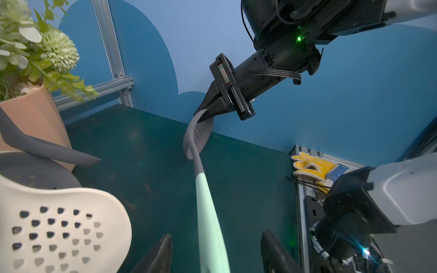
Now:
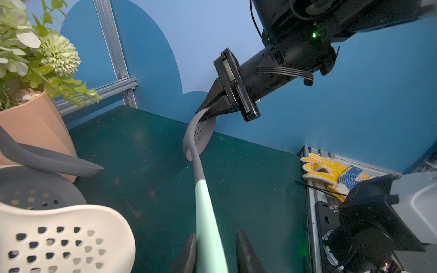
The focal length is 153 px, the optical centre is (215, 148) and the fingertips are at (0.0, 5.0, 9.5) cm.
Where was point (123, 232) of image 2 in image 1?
[121, 218]
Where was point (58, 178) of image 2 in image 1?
[57, 167]
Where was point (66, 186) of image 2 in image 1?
[65, 174]
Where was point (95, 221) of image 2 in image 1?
[93, 205]
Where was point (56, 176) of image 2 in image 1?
[55, 164]
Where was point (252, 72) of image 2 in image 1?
[245, 74]
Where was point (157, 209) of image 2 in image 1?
[153, 202]
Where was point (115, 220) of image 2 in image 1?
[113, 206]
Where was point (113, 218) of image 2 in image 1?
[112, 204]
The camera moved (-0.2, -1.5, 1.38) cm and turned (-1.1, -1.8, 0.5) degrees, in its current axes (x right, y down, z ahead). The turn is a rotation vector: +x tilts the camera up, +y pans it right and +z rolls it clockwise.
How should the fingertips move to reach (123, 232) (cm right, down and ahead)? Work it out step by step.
Same point in image 1: (121, 218)
Lens distortion: small
Corrected for the turn = (121, 218) rotated by (1.1, 1.8, -0.5) degrees = (129, 214)
Shift in y = 214 − 232 = -18 px
Pixels from centre = 214 − 148 = 66 px
Depth = (focal length × move down − pixels from centre × move ahead) / shift = (153 × (-1.5) − 66 × 1.38) / (-18) = (-229.5 − 91.08) / (-18) = -320.58 / (-18) = 17.8 cm
Right of the camera ≈ -10.7 cm
Down from the camera ≈ 9.1 cm
Offset = (right, down, depth) − fingertips = (-10.7, 9.1, 17.8) − (0.0, 5.0, 9.5) = (-10.7, 4.1, 8.3) cm
Between the fingers? no
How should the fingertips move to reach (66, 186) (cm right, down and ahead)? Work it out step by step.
Same point in image 1: (65, 174)
Lens distortion: small
Corrected for the turn = (65, 174) rotated by (1.1, 1.8, -0.5) degrees = (75, 172)
Shift in y = 172 − 186 = -14 px
Pixels from centre = 172 − 148 = 24 px
Depth = (focal length × move down − pixels from centre × move ahead) / shift = (153 × (-1.5) − 24 × 1.38) / (-14) = (-229.5 − 33.12) / (-14) = -262.62 / (-14) = 18.8 cm
Right of the camera ≈ -18.4 cm
Down from the camera ≈ 4.3 cm
Offset = (right, down, depth) − fingertips = (-18.4, 4.3, 18.8) − (0.0, 5.0, 9.5) = (-18.4, -0.7, 9.3) cm
Between the fingers? no
